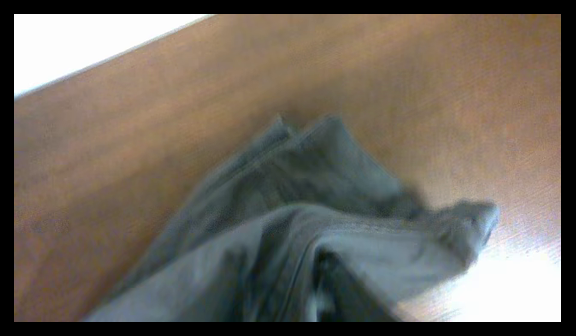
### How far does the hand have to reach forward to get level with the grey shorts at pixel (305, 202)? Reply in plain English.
Looking down the gripper's axis, the fingertips are behind the grey shorts at pixel (305, 202) by 5.8 inches.

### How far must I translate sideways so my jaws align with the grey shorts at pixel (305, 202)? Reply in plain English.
The arm's lateral step to align the jaws with the grey shorts at pixel (305, 202) is 0.6 inches to the right.

